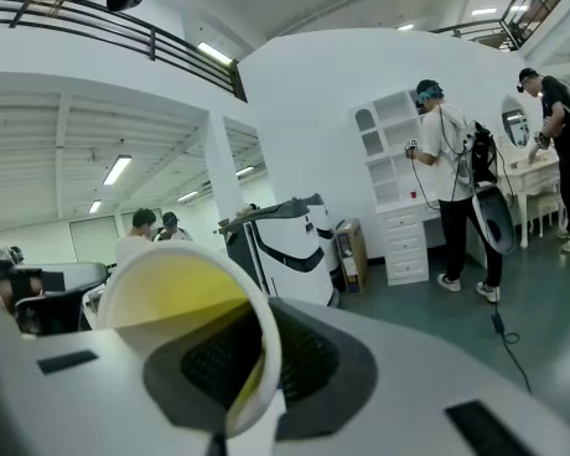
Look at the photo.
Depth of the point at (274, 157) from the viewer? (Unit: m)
2.547 m
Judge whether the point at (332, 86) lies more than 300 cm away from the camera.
no
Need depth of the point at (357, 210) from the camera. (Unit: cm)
219.6 cm
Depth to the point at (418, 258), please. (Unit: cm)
154.2 cm
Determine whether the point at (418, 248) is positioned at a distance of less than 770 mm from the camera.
no
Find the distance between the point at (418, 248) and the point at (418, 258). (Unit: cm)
9.4 cm
